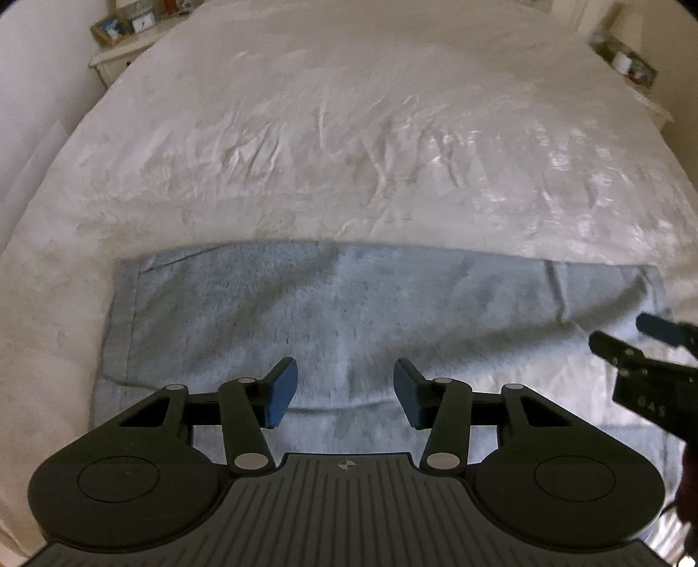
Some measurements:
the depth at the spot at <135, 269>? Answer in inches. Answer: About 14.1 in
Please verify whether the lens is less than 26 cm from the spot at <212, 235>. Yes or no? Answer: No
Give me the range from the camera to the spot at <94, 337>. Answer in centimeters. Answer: About 32.5 cm
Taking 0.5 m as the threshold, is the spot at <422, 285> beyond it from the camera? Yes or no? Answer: No
